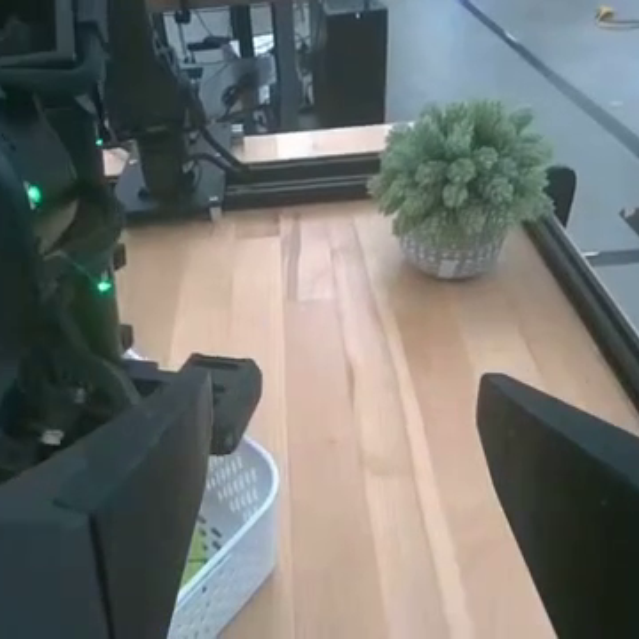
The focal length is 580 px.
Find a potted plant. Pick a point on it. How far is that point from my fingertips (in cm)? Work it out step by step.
Where the fingertips would meet: at (341, 413), depth ≈ 10.9 cm
Potted plant: at (458, 183), depth ≈ 43.9 cm
Forward = object depth − fingertip depth = 43.9 − 10.9 = 33.0 cm
Right of the fingertips ≈ 12.2 cm
Down from the fingertips ≈ -11.9 cm
Distance = √(forward² + right² + down²) = √(33.0² + 12.2² + (-11.9)²) = 37.1 cm
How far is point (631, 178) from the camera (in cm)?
230.9
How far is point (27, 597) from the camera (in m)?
0.05
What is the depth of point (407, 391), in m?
0.43
